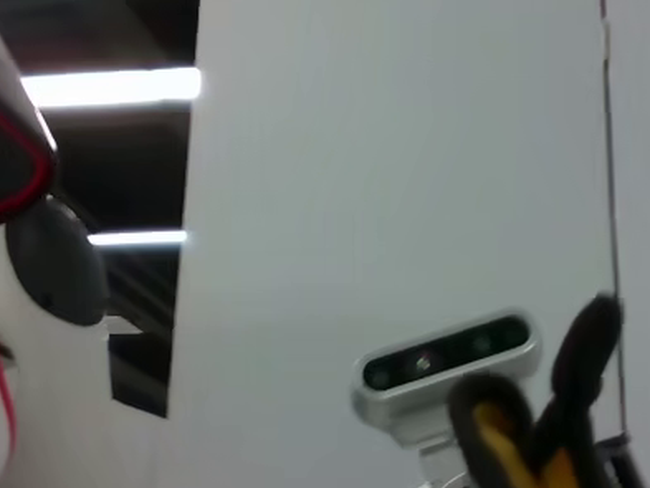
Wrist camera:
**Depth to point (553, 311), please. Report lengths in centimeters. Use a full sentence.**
The camera sees point (553, 311) at a depth of 82.0 cm.

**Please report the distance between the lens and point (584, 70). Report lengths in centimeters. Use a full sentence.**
Point (584, 70) appears at a camera distance of 87.5 cm.

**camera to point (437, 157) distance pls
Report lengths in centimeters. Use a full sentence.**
The range from the camera to point (437, 157) is 88.9 cm.

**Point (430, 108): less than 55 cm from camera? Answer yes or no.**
no

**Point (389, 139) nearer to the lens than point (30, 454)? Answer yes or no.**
no

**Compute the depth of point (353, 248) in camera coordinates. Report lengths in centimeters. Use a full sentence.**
Point (353, 248) is at a depth of 88.5 cm.

